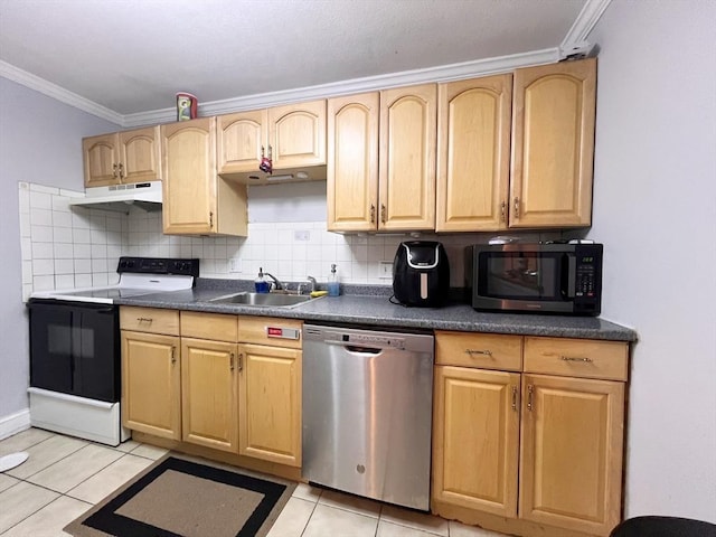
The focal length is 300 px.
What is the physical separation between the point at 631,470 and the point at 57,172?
363 centimetres

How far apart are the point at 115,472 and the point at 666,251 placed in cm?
265

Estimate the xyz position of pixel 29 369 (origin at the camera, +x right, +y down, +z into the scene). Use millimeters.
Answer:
(-2230, 688, 2012)

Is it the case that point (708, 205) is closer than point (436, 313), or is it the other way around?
point (708, 205)

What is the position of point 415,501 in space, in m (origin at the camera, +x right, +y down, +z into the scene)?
(0.25, 1.02, 1.30)

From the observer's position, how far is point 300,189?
216cm

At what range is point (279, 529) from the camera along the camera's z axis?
127cm

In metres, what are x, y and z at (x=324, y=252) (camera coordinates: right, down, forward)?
(-0.24, -0.12, 2.11)

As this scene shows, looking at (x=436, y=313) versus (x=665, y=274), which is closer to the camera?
(x=665, y=274)

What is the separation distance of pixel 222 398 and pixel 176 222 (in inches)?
48.7

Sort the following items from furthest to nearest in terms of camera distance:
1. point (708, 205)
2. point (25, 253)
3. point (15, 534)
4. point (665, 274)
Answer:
point (25, 253) → point (15, 534) → point (665, 274) → point (708, 205)

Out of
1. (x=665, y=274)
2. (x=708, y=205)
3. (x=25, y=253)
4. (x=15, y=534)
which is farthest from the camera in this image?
(x=25, y=253)

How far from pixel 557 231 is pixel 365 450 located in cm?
159

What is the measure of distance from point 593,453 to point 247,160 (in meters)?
2.25

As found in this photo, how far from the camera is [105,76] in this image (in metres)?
1.93

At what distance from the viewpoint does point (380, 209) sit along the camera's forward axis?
166cm

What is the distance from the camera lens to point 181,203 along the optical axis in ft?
6.66

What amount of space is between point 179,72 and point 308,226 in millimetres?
1233

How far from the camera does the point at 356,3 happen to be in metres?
1.33

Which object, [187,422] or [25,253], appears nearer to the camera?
[187,422]

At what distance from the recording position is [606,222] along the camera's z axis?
1286 millimetres

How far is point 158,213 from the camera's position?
2492 millimetres

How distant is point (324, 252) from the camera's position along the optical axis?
2.11 meters
